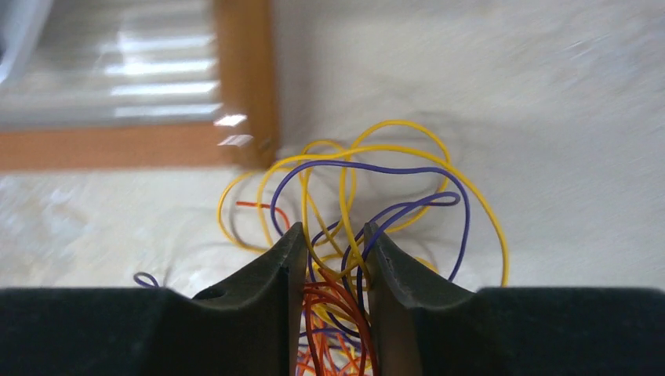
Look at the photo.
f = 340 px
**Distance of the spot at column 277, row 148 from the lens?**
0.157 m

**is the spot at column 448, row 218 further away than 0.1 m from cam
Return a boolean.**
true

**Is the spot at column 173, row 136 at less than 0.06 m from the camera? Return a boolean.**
false

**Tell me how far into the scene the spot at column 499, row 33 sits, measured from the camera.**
0.141 m

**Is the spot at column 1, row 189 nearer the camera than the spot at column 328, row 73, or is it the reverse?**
the spot at column 328, row 73

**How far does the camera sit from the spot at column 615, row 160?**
0.147 m

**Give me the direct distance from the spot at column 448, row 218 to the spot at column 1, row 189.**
0.244 m

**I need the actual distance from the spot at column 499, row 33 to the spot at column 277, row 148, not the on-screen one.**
0.107 m

